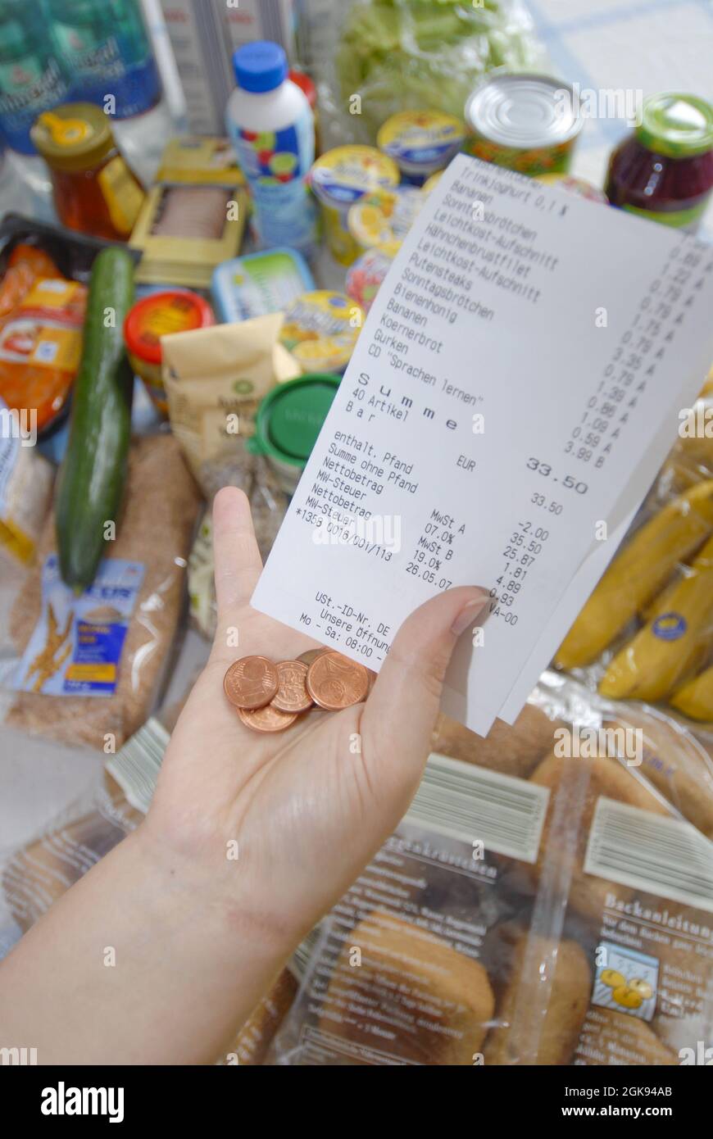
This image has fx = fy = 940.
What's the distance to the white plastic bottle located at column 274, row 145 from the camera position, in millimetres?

approximately 733 mm

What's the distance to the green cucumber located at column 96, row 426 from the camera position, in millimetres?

approximately 708 mm

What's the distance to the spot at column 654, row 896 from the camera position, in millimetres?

approximately 566 mm

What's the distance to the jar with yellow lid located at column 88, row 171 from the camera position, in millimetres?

approximately 789 mm

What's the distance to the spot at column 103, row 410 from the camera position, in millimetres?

approximately 717 mm

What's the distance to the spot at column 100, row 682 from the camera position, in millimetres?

approximately 665 mm

